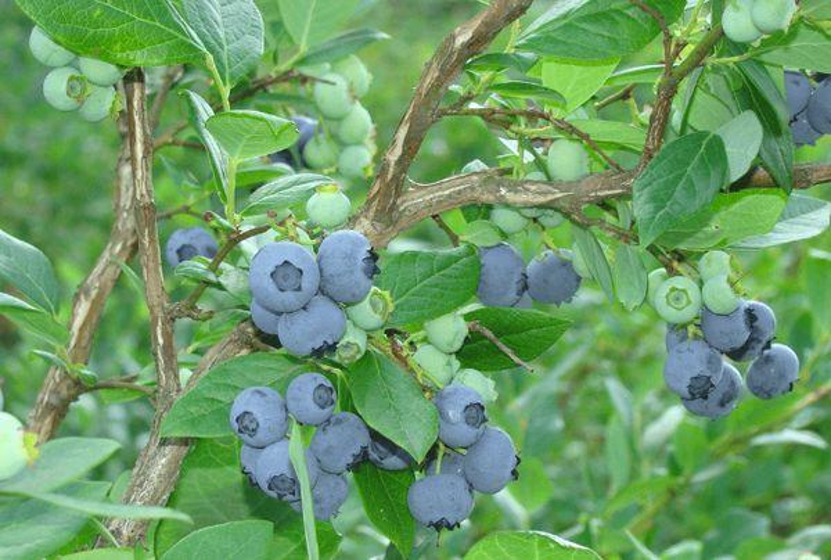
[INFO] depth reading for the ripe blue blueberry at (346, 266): 15.2 inches
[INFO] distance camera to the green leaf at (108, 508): 12.8 inches
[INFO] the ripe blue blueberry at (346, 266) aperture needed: 0.6 inches
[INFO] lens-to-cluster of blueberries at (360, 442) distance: 15.9 inches
